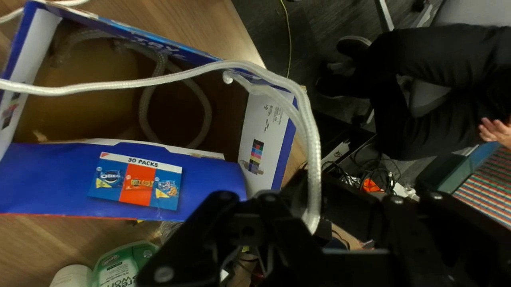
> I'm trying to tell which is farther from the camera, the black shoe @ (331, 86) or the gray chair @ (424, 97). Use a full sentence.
Between the black shoe @ (331, 86) and the gray chair @ (424, 97), the more distant from the lens is the black shoe.
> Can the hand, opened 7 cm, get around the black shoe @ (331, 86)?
No.
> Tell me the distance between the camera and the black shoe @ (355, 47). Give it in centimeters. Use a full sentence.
The black shoe @ (355, 47) has a depth from the camera of 127.1 cm.
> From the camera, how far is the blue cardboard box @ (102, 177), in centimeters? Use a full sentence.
The blue cardboard box @ (102, 177) lies at roughly 27.4 cm from the camera.
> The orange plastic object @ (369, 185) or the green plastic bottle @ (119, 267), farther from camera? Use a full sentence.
In terms of distance to the camera, between the orange plastic object @ (369, 185) and the green plastic bottle @ (119, 267) the larger belongs to the orange plastic object.
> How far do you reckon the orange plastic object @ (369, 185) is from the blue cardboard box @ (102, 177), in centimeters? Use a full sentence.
The actual distance between the orange plastic object @ (369, 185) and the blue cardboard box @ (102, 177) is close to 96.1 cm.
